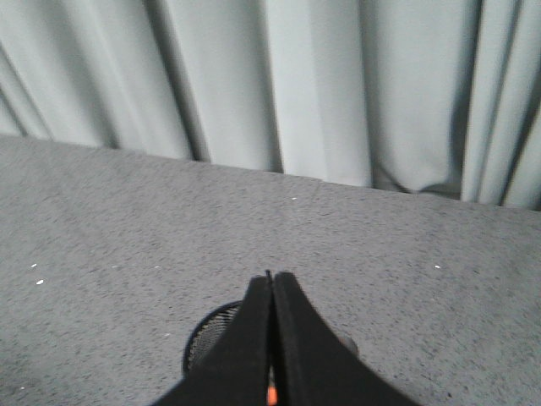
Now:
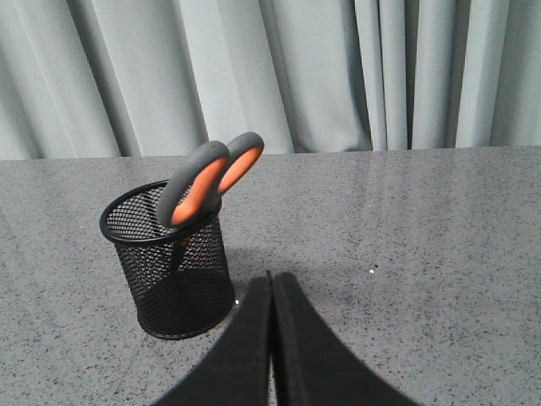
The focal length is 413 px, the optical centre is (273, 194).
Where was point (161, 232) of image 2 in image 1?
hidden
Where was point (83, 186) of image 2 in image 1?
[156, 201]
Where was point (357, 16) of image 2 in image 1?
[477, 60]
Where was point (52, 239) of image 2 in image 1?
[132, 280]
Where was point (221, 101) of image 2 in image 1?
[301, 126]
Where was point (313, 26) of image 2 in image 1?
[418, 59]
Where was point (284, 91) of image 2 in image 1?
[371, 120]
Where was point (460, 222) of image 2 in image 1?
out of view
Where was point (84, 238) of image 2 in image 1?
[161, 284]
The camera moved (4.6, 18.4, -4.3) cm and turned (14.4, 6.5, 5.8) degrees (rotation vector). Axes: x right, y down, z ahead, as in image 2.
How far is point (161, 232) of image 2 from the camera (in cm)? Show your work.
Same point in image 1: hidden, so can't triangulate
Depth ≈ 34.6 cm
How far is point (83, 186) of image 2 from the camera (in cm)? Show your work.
Same point in image 1: (156, 201)
Lens distortion: small
With the camera's turn undone = (156, 201) rotated by (-14.4, -6.5, -5.8) degrees = (104, 326)
Parallax in y = 326 - 186 = 140 px
Pixels from centre = 326 - 194 = 132 px
Depth = (focal length * move down - pixels from centre * move ahead) / parallax = (413 * 18.4 - 132 * (-4.3)) / 140 = (7599.2 - (-567.6)) / 140 = 8166.8 / 140 = 58.3 cm
